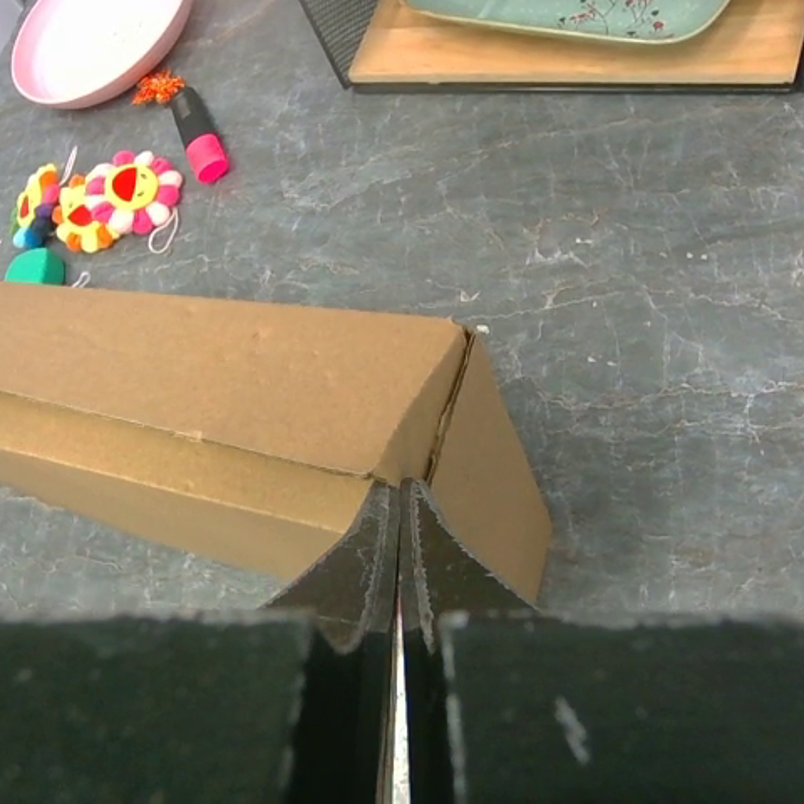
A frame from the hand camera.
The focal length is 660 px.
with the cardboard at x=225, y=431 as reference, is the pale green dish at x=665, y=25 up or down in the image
Up.
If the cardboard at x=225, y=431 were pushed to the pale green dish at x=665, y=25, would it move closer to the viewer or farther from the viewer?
Farther.
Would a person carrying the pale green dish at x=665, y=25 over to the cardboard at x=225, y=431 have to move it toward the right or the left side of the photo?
Left.
